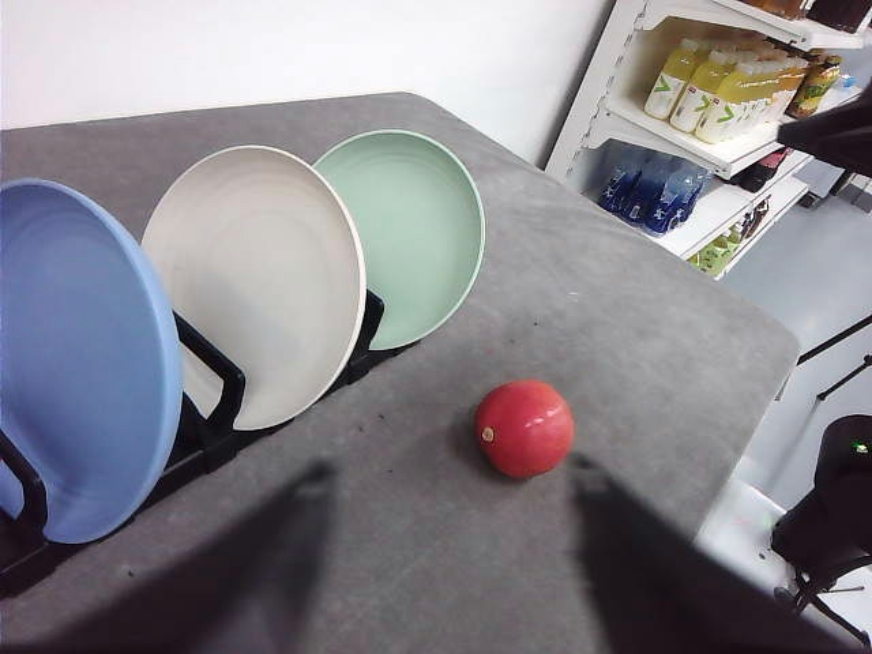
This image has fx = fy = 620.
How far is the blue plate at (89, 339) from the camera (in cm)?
33.4
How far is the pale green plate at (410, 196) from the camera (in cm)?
57.7
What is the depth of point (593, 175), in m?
1.878
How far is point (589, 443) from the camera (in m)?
0.585
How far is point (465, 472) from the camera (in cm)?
51.2
